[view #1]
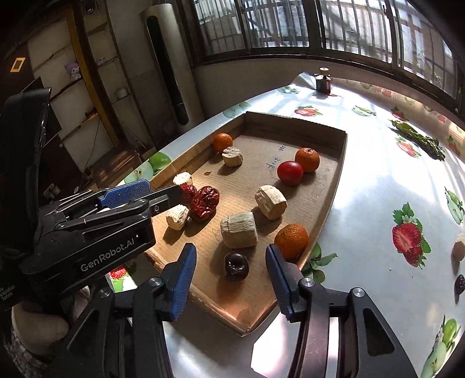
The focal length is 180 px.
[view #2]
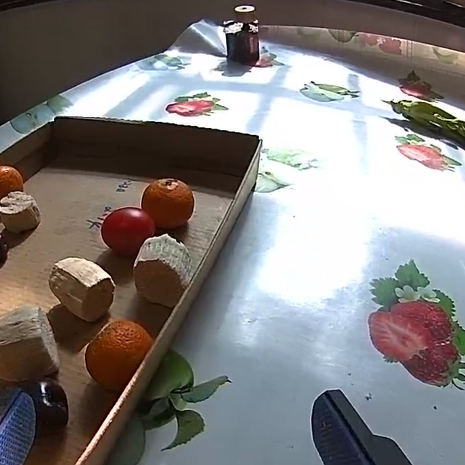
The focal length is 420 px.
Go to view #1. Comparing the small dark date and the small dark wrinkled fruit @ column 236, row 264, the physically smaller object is the small dark wrinkled fruit.
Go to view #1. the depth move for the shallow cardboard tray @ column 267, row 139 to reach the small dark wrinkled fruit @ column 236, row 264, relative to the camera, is closer
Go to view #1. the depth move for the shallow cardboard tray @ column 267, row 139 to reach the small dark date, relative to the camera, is closer
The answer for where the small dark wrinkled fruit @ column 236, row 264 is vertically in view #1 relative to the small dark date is down.
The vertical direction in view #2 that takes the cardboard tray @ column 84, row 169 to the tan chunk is down.
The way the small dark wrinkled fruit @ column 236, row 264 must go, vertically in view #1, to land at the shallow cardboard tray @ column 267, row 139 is up.
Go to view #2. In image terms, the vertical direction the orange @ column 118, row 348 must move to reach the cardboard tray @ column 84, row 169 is up.
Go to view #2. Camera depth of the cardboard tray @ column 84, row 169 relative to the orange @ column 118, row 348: farther.
